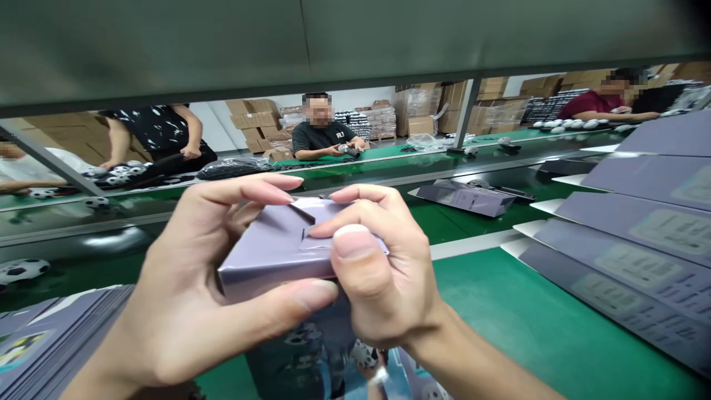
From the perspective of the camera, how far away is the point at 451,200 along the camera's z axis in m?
0.494

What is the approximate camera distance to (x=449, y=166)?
1.220m

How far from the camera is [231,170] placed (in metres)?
0.982

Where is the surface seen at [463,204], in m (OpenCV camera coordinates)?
(0.277, 0.027, 0.467)

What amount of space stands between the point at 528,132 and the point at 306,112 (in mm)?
1972

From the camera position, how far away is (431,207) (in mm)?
512

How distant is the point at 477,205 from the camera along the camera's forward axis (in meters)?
0.440

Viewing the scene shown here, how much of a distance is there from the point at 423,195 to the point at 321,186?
1128 millimetres

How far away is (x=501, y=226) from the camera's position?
42.5cm

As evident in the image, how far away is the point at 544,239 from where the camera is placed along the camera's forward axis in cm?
29.3

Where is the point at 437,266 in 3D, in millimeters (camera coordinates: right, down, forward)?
(141, 170, 320)

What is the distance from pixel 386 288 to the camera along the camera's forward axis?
61 millimetres

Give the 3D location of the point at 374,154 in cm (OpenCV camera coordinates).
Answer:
(9.2, -39.7, 122.7)

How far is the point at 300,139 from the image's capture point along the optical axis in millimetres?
1193
